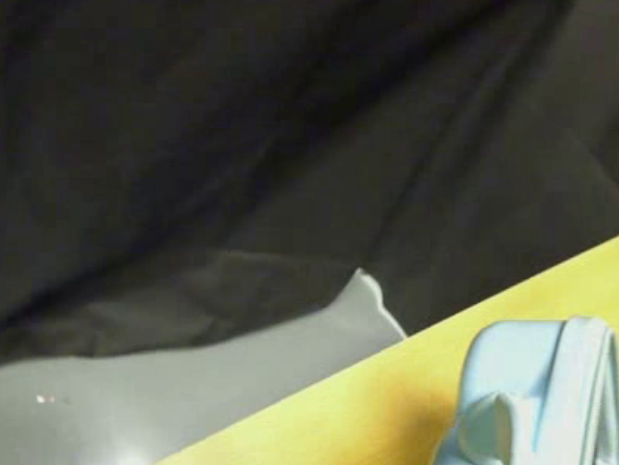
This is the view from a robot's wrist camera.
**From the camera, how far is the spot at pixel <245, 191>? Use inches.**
30.9 in.

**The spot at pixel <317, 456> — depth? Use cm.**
29.7 cm.

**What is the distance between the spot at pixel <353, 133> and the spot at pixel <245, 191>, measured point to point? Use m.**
0.191 m.

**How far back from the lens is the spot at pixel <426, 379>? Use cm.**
35.7 cm.

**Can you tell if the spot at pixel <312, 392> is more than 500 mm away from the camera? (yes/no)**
No.

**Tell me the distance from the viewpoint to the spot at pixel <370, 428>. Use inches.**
12.6 in.

